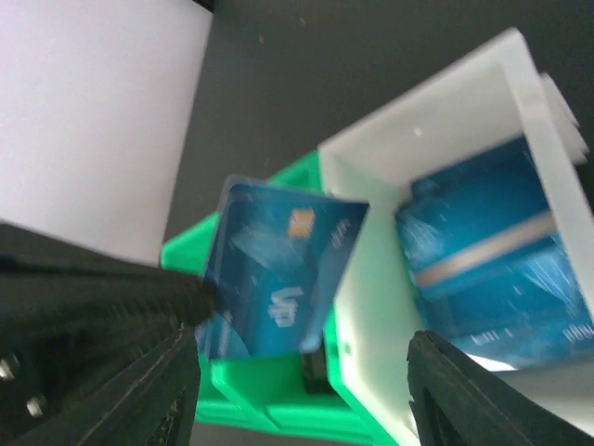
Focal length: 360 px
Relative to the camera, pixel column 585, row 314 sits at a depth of 6.5 inches.
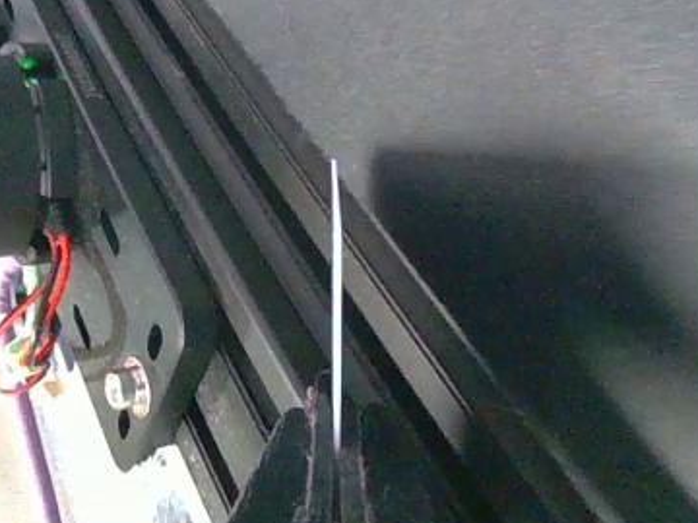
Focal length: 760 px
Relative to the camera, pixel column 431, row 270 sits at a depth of 4.8 inches.
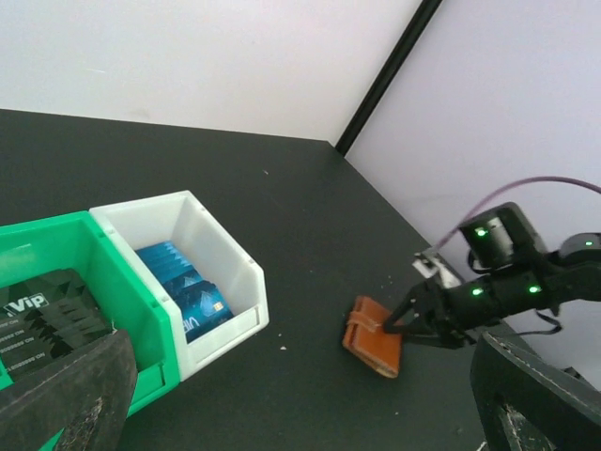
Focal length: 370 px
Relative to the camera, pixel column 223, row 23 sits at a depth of 24.5 inches.
